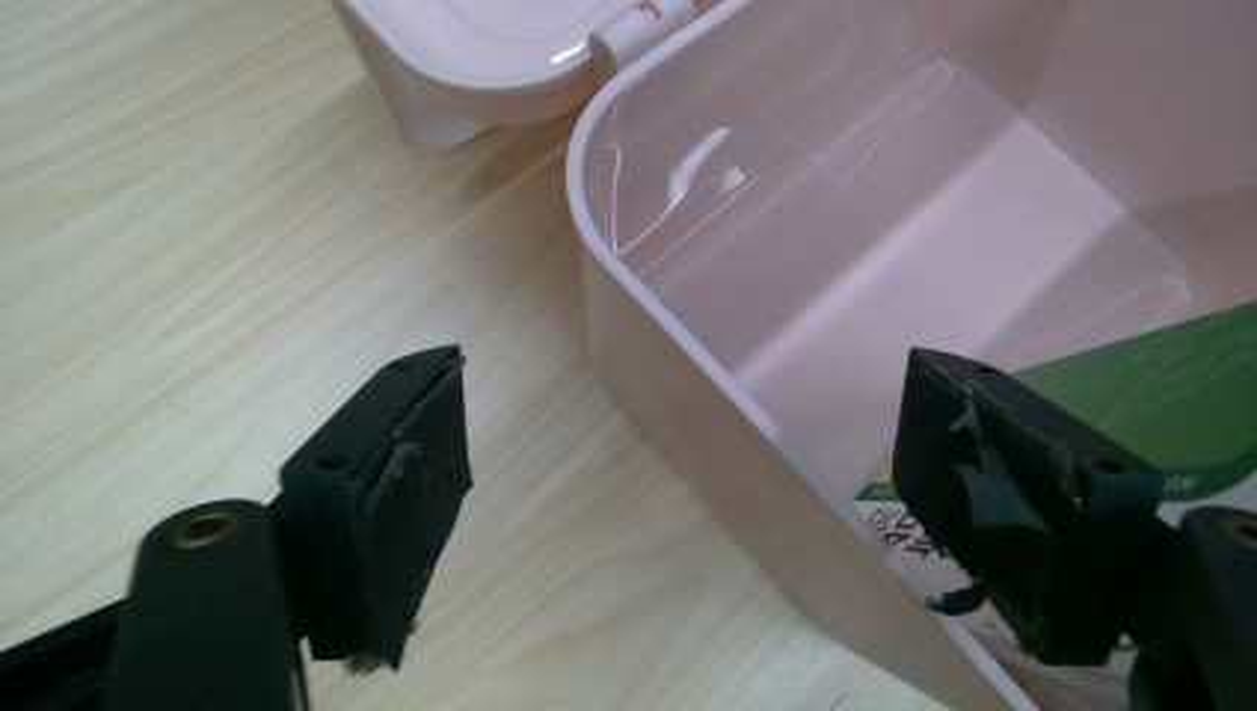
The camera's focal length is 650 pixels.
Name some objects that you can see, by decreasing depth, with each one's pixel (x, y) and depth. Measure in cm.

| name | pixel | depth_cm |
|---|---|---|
| pink plastic bin | [781, 202] | 25.0 |
| green and white package | [1181, 398] | 12.9 |

